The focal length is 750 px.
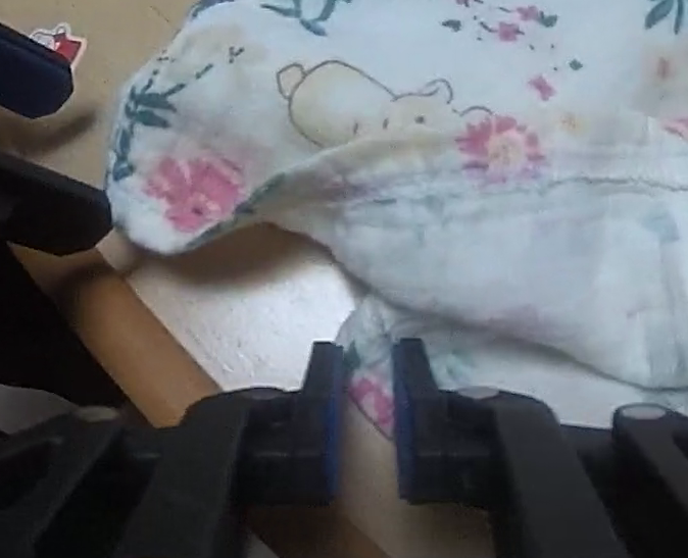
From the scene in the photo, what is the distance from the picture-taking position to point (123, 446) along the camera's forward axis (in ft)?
0.299

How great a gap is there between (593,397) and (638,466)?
96 mm

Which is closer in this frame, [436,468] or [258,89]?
[436,468]

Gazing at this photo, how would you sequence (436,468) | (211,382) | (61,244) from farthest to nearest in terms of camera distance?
1. (211,382)
2. (61,244)
3. (436,468)

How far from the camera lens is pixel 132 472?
0.088 metres

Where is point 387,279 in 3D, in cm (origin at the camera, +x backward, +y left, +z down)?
(-16.5, -0.9, 0.0)

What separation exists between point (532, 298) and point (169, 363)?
0.086 meters

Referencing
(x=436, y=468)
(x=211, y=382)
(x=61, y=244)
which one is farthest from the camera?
(x=211, y=382)

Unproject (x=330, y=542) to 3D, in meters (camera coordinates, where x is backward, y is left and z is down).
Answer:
(-0.168, 0.003, 0.061)

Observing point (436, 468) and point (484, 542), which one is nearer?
point (436, 468)

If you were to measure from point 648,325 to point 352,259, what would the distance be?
0.073 meters

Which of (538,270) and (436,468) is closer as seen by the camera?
(436,468)

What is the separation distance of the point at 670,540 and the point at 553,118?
0.125 m

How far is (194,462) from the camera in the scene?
0.084 m

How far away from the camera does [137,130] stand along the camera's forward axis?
0.171 m

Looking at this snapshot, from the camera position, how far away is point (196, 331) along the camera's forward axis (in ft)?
0.598

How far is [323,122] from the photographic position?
0.162m

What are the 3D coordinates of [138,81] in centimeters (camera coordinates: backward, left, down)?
(-17.0, 4.9, -4.6)

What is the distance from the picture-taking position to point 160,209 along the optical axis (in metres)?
0.172

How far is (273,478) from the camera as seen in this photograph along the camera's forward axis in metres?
0.101

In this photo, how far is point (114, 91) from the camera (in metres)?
0.200

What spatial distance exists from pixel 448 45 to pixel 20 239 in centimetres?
10.9

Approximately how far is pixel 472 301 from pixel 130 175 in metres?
0.084
